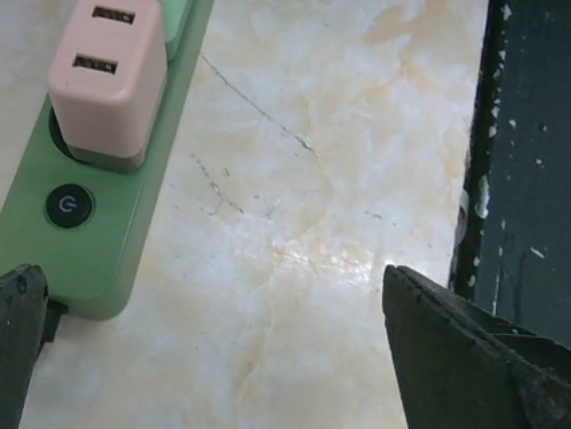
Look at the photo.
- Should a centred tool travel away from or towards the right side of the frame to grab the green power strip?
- Away from
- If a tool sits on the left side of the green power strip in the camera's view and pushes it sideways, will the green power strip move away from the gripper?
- No
